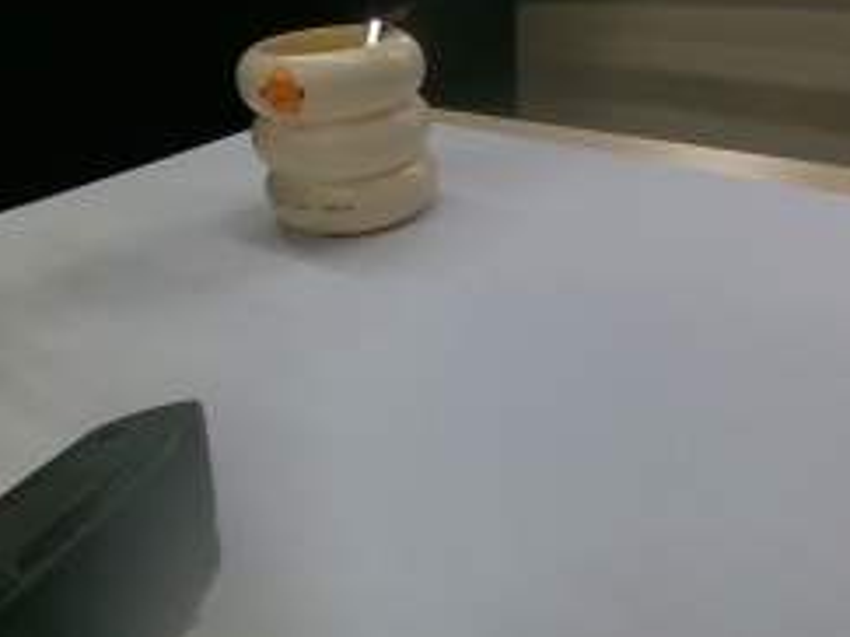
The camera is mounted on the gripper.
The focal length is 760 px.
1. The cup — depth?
~40 cm.
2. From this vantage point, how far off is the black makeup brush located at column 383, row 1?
~42 cm.
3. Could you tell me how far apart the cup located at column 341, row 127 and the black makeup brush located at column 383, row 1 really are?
~8 cm.
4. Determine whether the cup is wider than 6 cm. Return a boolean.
True
